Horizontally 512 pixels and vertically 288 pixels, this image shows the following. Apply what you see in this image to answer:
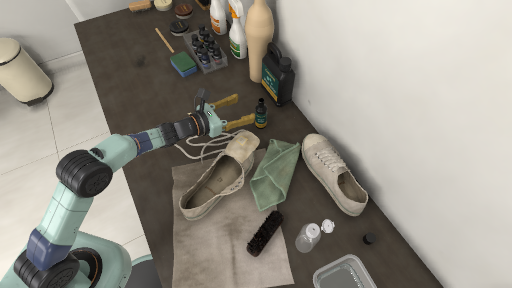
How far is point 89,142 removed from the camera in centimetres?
177.6

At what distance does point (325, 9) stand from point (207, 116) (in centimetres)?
37.9

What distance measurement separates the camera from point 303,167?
84.6cm

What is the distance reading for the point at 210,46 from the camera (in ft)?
3.428

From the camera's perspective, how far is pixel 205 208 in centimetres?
73.9

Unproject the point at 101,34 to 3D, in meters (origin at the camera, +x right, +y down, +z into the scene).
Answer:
(-0.654, -0.463, 1.175)

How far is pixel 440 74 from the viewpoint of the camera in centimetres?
45.7

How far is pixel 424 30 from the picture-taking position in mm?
449

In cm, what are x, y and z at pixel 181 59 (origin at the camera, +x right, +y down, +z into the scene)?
(-28.1, -31.9, 104.9)

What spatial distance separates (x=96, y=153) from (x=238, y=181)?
0.355 metres

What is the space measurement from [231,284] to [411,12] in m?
0.676

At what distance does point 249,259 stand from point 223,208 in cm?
15.3

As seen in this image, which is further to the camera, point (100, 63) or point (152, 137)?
point (100, 63)

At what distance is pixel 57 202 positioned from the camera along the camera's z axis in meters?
0.508

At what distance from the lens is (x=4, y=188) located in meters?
1.612

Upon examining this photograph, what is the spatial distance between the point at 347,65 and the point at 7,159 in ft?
6.765

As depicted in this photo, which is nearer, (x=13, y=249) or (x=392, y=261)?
(x=392, y=261)

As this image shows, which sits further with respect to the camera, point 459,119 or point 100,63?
point 100,63

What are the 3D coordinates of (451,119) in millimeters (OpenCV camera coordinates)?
(333, -42, 473)

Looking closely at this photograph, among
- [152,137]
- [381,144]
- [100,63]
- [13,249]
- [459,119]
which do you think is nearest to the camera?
[459,119]

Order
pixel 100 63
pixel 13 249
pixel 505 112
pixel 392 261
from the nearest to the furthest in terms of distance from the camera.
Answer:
pixel 505 112 → pixel 392 261 → pixel 100 63 → pixel 13 249

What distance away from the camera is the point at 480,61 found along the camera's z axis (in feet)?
1.298

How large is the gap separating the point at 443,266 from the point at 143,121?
939 millimetres
